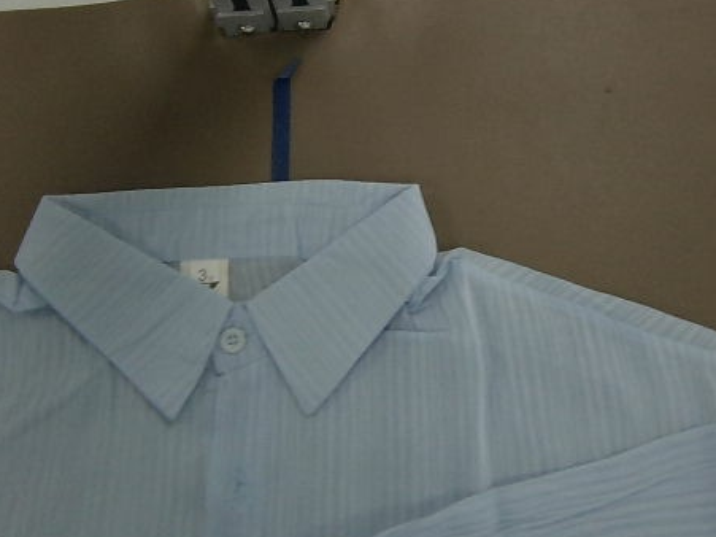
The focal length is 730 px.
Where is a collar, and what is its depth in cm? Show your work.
Position in the image: (92, 254)
Edge pixels: (53, 308), (413, 292)
Size in the image = sqrt((413 - 53)^2 + (308 - 292)^2) = 360 px
Actual size ≈ 18.4 cm
Distance from the camera = focal length * actual size / size in the image = 730 * 18.4 / 360 = 37.3 cm
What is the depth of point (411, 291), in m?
0.37
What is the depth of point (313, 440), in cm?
35.4
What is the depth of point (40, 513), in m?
0.34
